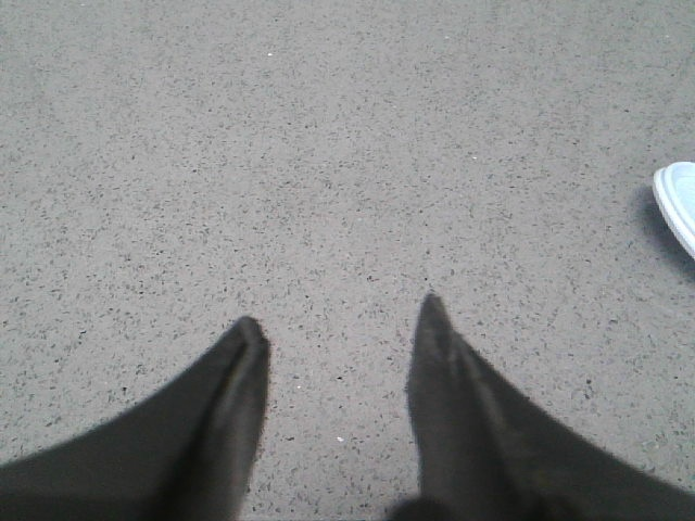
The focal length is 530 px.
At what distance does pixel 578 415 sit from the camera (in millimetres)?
266

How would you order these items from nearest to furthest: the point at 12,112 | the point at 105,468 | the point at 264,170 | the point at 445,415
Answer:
the point at 105,468 → the point at 445,415 → the point at 264,170 → the point at 12,112

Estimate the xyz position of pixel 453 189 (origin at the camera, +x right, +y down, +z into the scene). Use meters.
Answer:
(0.071, -0.032, 0.360)

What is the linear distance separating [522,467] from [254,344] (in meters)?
0.058

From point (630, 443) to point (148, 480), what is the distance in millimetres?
261

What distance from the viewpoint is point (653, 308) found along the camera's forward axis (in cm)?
30.0

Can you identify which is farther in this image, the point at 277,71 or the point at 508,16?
the point at 508,16

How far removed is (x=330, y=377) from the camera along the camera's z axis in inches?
11.07

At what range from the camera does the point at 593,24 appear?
475 millimetres

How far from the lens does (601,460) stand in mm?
70

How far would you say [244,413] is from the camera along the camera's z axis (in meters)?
0.099

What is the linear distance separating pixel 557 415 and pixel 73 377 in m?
0.252

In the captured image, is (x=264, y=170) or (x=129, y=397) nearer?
(x=129, y=397)

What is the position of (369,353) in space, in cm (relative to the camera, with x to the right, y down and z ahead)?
(1.2, 6.3, 28.9)

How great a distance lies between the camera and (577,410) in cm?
26.8

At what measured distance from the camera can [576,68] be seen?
436 mm

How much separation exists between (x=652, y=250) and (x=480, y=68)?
202mm

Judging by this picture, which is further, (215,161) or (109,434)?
(215,161)

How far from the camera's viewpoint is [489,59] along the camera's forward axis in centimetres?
44.9

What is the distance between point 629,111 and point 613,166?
6.4 cm

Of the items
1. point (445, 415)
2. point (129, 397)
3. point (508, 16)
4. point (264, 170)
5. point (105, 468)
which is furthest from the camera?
point (508, 16)

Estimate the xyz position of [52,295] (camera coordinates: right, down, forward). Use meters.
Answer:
(-0.175, 0.035, 0.318)

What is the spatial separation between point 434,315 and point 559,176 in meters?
0.279
